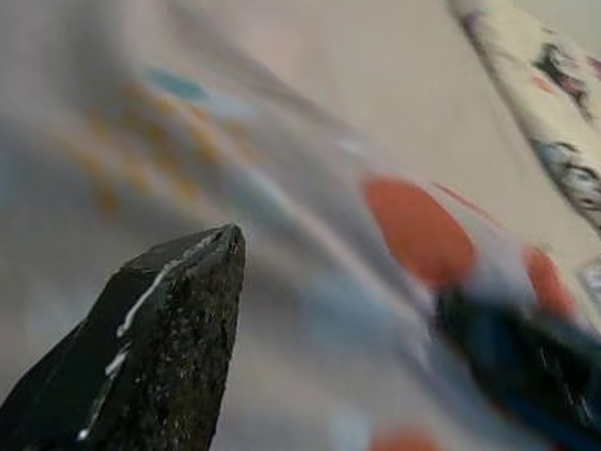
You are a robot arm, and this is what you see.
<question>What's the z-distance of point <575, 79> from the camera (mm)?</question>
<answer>1189 mm from the camera.</answer>
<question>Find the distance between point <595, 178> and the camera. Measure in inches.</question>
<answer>Somewhere near 37.8 in.</answer>
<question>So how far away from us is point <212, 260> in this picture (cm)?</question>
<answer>It's 9.4 cm away.</answer>
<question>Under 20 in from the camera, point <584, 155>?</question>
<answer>No.</answer>
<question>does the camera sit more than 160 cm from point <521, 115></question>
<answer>No.</answer>
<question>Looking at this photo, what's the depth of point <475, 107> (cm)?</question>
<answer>92.0 cm.</answer>
